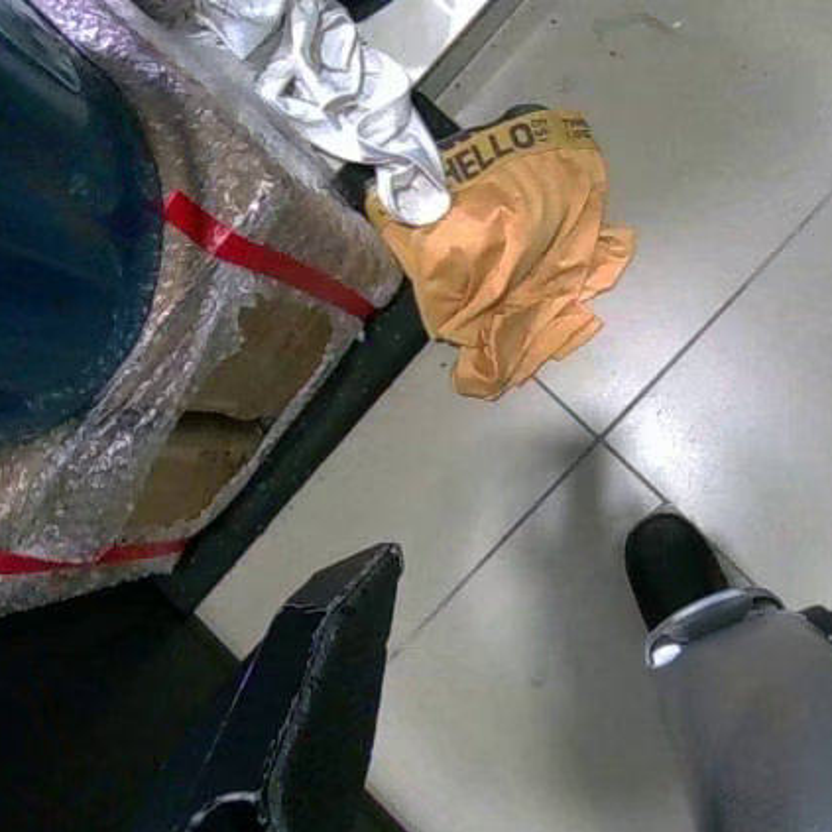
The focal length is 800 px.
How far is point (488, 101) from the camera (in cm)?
62.3
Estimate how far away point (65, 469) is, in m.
0.409
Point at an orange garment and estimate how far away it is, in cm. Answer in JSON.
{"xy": [506, 270], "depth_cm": 58.1}
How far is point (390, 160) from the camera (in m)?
0.564
